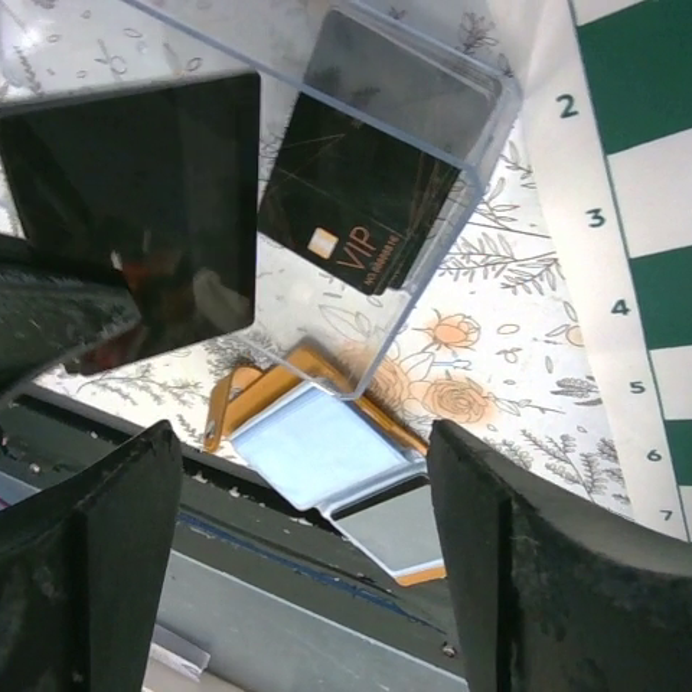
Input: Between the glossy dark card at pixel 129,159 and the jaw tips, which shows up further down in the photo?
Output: the jaw tips
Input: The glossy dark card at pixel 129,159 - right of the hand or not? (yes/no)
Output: no
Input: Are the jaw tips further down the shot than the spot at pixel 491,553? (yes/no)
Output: no
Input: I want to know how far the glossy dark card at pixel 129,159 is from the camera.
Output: 0.131 meters
